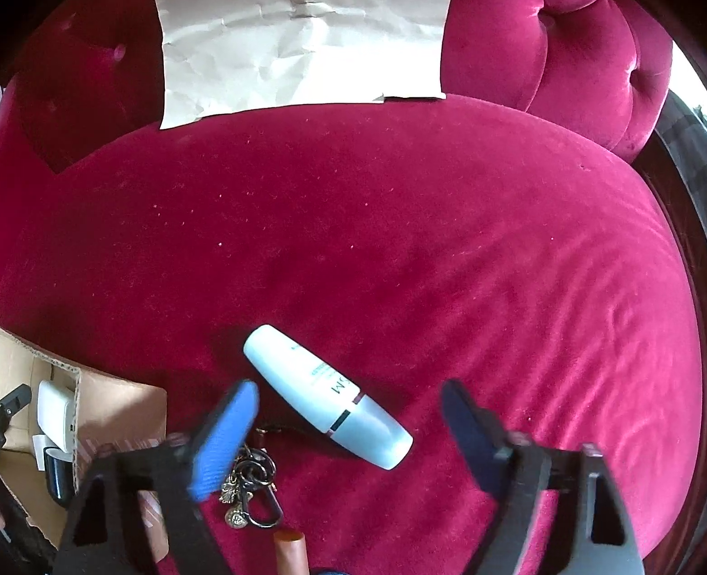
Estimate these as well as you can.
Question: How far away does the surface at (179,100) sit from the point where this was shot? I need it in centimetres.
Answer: around 21 centimetres

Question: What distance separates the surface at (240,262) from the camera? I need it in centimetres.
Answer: around 16 centimetres

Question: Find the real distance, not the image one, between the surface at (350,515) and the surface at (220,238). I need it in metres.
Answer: around 0.18 metres

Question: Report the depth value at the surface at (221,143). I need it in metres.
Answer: around 0.20 metres

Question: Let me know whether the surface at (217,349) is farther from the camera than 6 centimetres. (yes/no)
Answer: yes

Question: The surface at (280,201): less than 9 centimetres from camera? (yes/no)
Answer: no

